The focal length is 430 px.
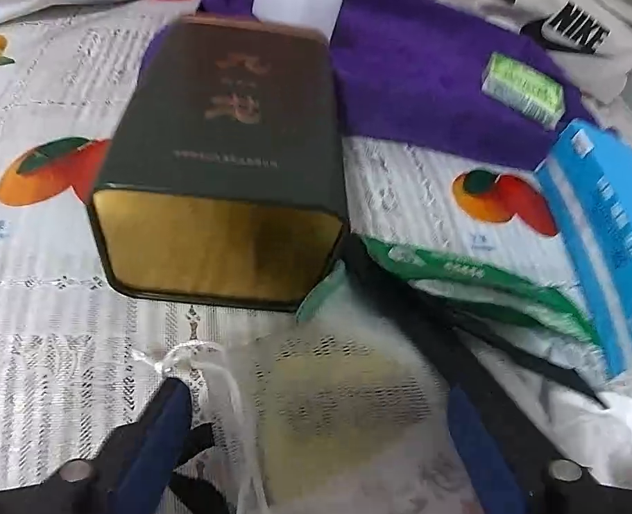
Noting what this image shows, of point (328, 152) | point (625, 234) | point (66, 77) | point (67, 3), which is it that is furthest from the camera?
point (67, 3)

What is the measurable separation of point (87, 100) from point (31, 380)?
0.17 meters

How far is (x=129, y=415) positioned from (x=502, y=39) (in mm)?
454

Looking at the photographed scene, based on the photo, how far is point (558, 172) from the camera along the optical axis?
0.25 meters

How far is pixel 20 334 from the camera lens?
13.3cm

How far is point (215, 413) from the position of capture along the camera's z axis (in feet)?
0.43

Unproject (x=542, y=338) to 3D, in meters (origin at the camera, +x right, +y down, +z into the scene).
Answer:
(0.105, 0.037, 0.176)

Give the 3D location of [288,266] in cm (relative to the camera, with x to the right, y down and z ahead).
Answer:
(-0.9, 0.3, 14.3)

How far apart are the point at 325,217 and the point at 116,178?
6.1 centimetres

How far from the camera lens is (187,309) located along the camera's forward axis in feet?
0.52

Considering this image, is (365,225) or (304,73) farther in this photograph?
(365,225)

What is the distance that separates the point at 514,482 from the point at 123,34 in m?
0.34

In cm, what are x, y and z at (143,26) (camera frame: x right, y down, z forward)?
(-13.2, -17.8, 27.4)

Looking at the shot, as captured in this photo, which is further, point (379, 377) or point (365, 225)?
point (365, 225)

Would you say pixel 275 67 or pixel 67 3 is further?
pixel 67 3

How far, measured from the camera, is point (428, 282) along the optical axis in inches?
6.38

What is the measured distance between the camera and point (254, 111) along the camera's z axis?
0.446ft

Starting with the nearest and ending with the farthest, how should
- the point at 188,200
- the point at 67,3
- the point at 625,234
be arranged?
the point at 188,200
the point at 625,234
the point at 67,3

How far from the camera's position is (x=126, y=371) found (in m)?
0.14

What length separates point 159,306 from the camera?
0.511ft

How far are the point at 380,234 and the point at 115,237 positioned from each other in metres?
0.12

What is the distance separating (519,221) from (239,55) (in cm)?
18.6

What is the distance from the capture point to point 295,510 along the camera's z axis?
0.338 feet
